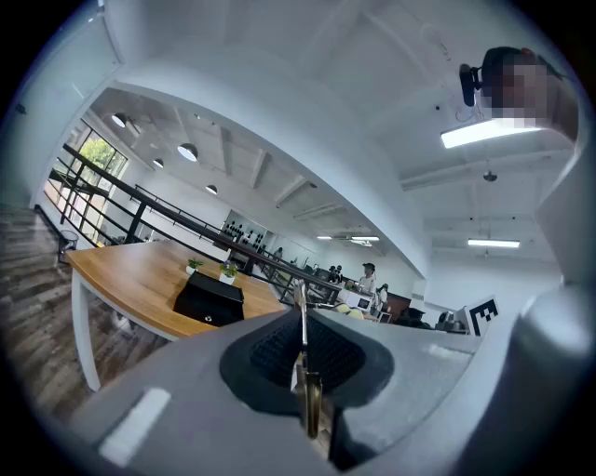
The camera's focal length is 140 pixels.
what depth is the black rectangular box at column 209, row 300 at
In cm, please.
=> 47.7 centimetres.
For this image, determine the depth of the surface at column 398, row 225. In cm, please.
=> 239.5 centimetres.
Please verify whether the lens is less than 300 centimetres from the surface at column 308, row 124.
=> Yep.
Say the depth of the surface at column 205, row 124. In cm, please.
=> 298.0 centimetres.
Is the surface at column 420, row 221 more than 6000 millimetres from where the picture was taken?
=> Nope.
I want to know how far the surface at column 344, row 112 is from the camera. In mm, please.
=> 1718 millimetres.
